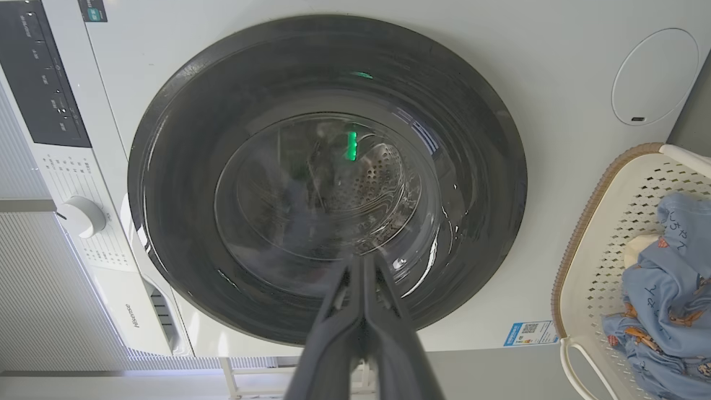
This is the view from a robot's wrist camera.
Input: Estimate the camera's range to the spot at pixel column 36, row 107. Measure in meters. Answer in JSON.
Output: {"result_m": 0.353}
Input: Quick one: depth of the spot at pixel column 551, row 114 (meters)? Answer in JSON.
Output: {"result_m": 0.393}
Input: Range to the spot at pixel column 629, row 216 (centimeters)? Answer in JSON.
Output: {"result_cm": 41.6}
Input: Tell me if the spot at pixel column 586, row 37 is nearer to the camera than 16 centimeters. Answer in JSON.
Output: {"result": false}
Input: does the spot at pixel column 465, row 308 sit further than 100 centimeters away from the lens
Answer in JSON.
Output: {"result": false}
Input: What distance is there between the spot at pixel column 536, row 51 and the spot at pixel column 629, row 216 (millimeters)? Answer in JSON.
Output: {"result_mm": 228}
